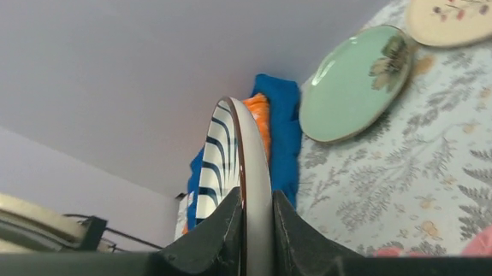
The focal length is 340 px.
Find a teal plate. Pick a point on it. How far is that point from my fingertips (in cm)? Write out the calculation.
Where the fingertips would meet: at (257, 195), depth ≈ 14.9 cm
Teal plate: at (357, 81), depth ≈ 50.4 cm
Forward = object depth - fingertip depth = 50.4 - 14.9 = 35.5 cm
Right of the fingertips ≈ 14.7 cm
Down from the fingertips ≈ -12.9 cm
Total distance = √(forward² + right² + down²) = √(35.5² + 14.7² + (-12.9)²) = 40.5 cm
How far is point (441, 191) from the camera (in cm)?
33.1
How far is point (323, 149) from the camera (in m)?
0.510
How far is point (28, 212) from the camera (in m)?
0.335
